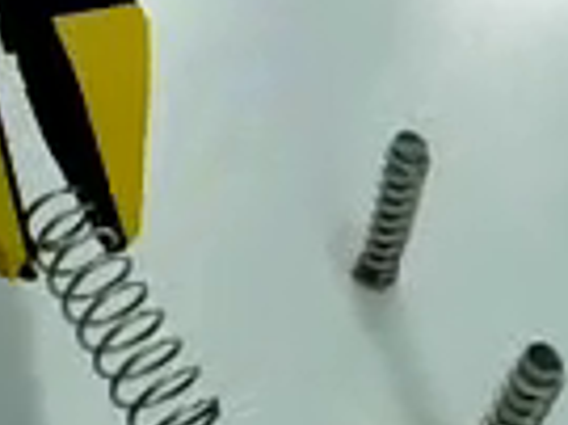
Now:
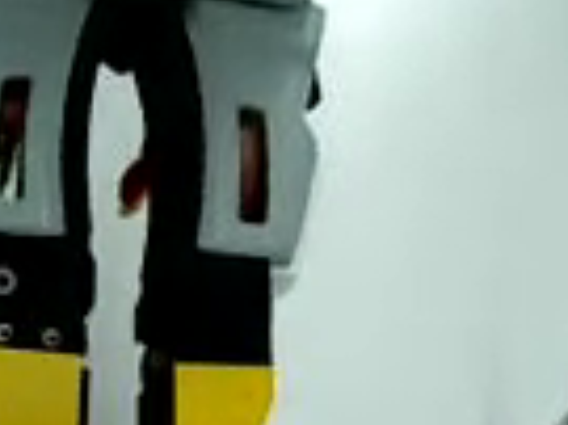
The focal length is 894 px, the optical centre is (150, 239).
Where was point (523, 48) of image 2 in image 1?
out of view
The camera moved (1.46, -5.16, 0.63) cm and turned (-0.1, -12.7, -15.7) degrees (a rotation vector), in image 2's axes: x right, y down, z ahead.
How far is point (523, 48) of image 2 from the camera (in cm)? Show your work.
In image 1: out of view, so can't triangulate
Estimated depth ≈ 52.2 cm
